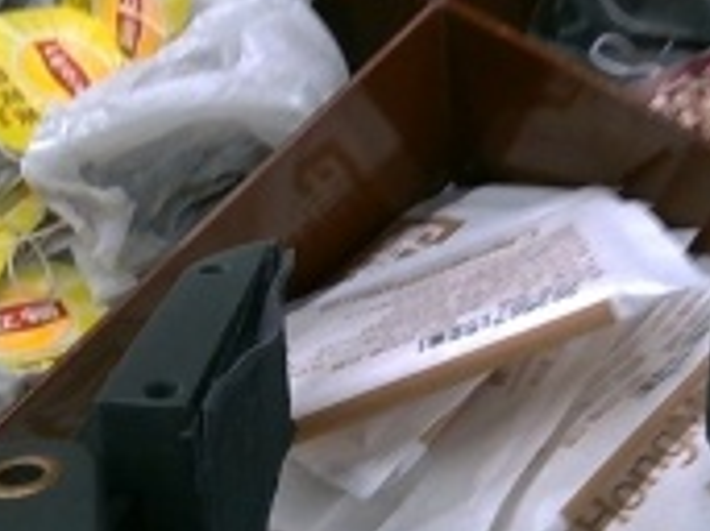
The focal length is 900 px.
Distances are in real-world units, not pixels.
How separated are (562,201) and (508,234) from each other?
0.011 m

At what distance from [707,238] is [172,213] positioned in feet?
0.282

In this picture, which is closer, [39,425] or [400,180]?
[39,425]

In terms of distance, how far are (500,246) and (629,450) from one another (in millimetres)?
40

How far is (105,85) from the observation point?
14.5 centimetres

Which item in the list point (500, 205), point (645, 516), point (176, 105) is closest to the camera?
point (645, 516)

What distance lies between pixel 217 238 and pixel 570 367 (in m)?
0.054

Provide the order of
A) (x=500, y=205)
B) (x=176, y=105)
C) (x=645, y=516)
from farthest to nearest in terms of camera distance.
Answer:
(x=500, y=205) → (x=176, y=105) → (x=645, y=516)

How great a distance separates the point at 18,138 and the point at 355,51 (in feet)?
0.192

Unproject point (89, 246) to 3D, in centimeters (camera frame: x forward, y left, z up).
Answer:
(14.7, 4.2, 0.3)

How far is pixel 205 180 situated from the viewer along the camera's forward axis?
147mm

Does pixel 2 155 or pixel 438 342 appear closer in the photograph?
pixel 438 342

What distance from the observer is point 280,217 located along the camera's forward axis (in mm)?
142

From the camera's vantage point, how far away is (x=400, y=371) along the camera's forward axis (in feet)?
0.393

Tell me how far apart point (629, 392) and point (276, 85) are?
0.226 ft

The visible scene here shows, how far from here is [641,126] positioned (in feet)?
0.435

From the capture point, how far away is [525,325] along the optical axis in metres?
0.114

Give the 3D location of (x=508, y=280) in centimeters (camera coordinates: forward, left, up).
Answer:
(12.7, -2.2, -0.2)

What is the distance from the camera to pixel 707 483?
115mm

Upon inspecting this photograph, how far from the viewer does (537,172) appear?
0.158 meters

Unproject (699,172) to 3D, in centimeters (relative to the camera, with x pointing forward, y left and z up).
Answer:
(13.0, -5.1, 1.4)

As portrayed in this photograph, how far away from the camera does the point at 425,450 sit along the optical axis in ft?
0.394
